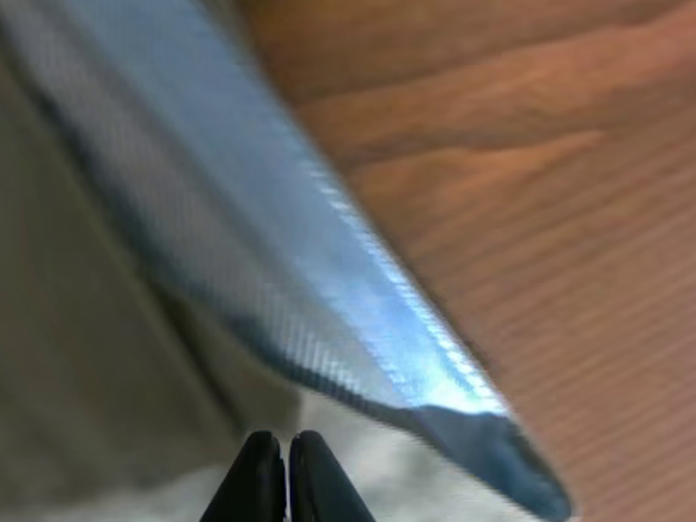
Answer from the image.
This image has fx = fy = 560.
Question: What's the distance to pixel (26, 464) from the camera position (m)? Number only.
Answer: 0.101

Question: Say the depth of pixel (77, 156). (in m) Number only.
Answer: 0.100

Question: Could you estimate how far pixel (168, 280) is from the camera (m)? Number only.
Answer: 0.106

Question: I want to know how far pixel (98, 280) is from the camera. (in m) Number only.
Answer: 0.102

